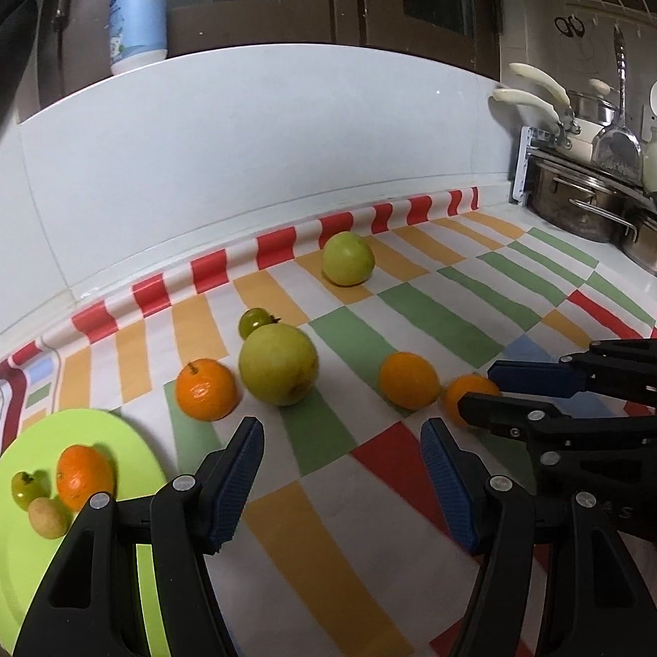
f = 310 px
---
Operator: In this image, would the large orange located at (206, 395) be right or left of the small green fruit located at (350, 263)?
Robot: Left.
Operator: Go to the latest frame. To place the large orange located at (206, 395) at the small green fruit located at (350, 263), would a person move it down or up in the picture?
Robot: Up.
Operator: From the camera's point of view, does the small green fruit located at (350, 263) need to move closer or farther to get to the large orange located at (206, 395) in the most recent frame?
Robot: Closer.
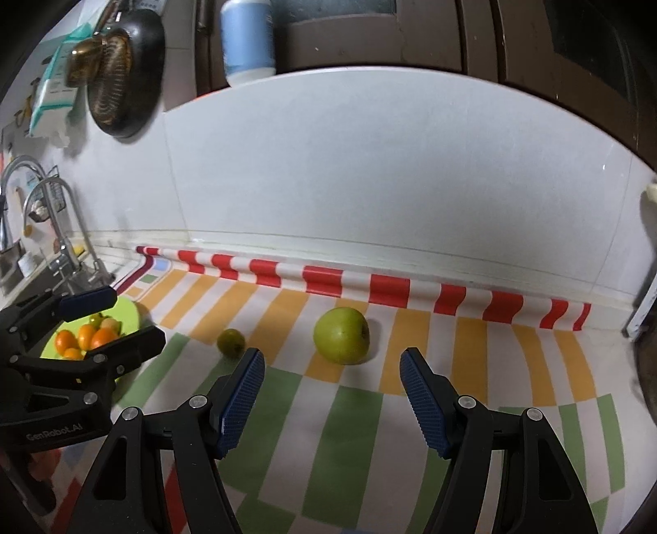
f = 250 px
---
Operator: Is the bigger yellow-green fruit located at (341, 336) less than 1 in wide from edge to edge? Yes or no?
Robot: No.
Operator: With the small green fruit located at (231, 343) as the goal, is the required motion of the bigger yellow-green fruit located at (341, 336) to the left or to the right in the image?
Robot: Left.
